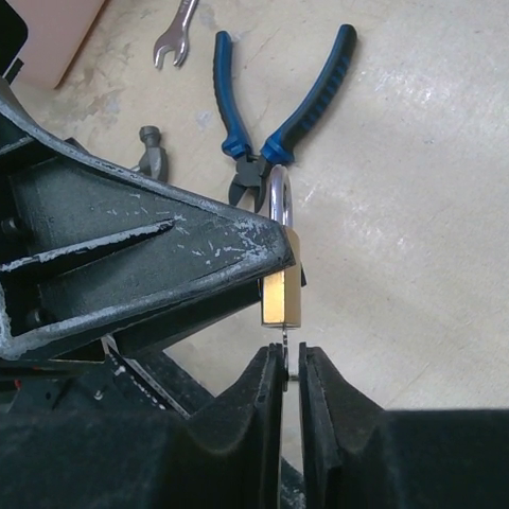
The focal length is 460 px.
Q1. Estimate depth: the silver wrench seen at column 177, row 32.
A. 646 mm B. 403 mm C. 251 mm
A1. B

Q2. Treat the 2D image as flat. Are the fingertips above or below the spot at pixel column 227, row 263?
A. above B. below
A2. B

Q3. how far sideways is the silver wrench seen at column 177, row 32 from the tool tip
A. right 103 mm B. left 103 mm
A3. B

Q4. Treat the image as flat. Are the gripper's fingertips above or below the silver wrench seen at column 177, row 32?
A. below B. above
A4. A

